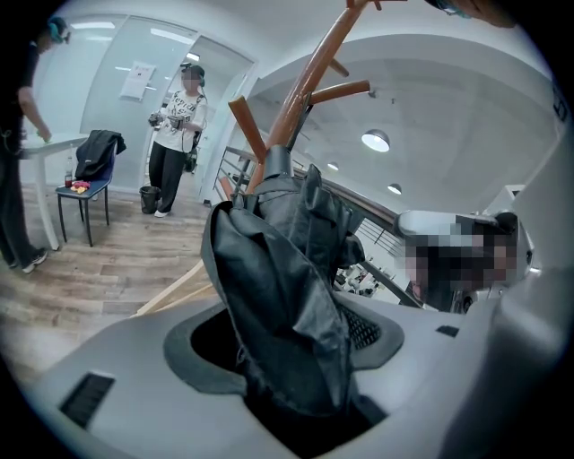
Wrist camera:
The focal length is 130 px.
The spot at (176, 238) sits 1.18 m from the camera.
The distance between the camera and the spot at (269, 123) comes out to 4.18 m.
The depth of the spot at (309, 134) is 4.48 m.
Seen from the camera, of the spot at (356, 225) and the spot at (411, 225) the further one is the spot at (356, 225).
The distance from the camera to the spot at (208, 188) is 1.99 m.
